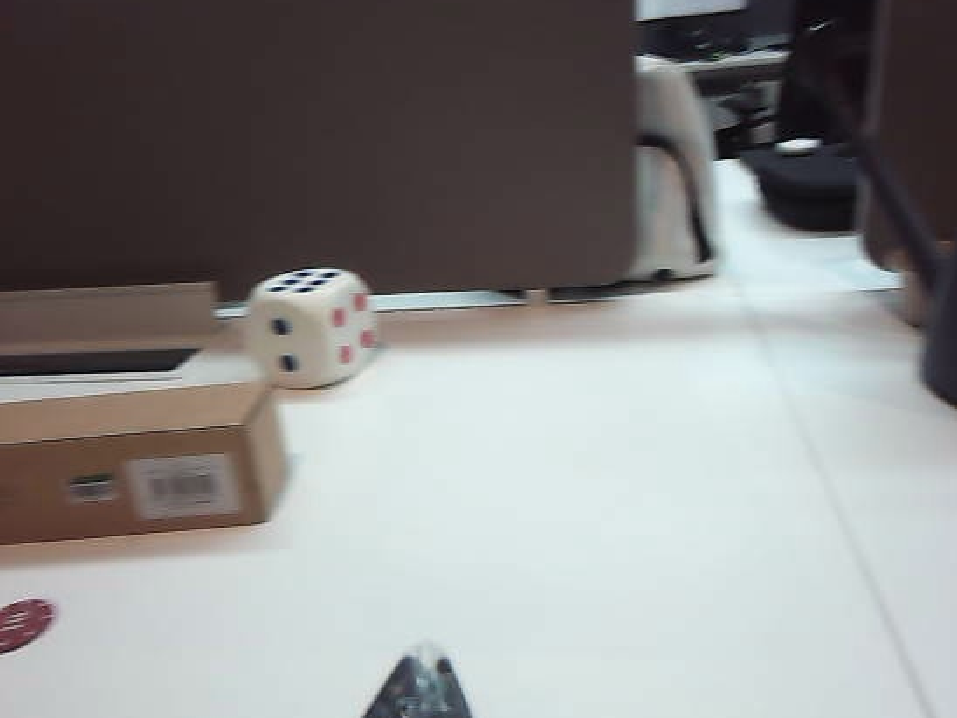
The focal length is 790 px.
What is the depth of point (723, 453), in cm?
51.0
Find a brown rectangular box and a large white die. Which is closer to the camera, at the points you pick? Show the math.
Brown rectangular box: at (172, 458), depth ≈ 46.5 cm
Large white die: at (311, 322), depth ≈ 63.0 cm
Depths: 46.5 < 63.0
Answer: brown rectangular box
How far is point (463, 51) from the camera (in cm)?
69.6
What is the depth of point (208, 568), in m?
0.445
